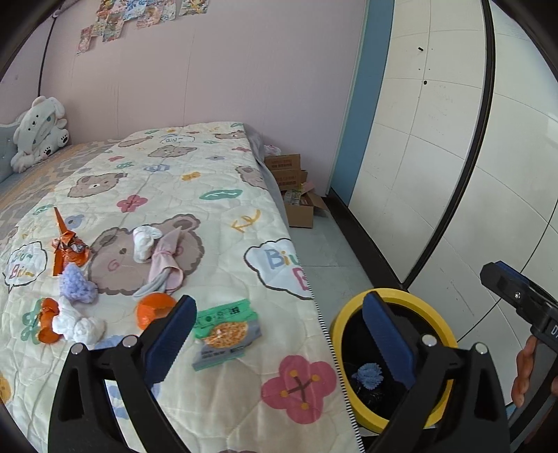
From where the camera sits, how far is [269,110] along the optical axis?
1357mm

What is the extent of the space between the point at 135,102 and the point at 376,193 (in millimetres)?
1820

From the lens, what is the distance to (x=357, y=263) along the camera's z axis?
1.29 metres

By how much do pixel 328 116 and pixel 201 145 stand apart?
1.02m

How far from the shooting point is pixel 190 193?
0.50 m

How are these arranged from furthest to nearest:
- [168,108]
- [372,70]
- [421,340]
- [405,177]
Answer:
[168,108]
[372,70]
[405,177]
[421,340]

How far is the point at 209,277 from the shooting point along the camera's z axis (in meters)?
0.29

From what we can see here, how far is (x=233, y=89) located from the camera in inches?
48.14

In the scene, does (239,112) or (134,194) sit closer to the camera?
(134,194)

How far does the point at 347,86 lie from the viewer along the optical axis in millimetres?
1274

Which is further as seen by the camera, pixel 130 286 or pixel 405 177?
pixel 405 177

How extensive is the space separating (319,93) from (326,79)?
130 millimetres

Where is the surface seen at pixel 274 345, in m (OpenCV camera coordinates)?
(-0.005, 0.126, 0.227)

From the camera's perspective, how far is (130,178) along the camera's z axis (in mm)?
553

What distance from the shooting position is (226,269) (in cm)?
31.4

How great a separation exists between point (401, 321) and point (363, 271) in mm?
1252

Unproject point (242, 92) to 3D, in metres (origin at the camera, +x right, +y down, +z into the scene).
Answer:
(-0.260, -1.017, 1.249)

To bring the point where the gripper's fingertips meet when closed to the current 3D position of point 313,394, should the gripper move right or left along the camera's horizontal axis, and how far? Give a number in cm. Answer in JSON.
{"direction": "right", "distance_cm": 3.7}

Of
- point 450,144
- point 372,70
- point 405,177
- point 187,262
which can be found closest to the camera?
point 187,262

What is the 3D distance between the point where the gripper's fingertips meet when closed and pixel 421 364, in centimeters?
9.3

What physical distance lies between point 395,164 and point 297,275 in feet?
3.11

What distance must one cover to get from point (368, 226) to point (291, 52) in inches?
51.89

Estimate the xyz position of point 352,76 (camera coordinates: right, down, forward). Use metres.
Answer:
(0.554, -1.222, 1.218)

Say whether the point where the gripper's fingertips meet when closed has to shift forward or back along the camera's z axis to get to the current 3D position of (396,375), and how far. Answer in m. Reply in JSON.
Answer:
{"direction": "back", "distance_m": 0.067}

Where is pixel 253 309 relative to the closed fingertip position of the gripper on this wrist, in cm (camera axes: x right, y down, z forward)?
(-3.4, 5.9, 13.5)

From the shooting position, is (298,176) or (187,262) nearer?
(187,262)

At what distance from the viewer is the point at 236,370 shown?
0.628ft
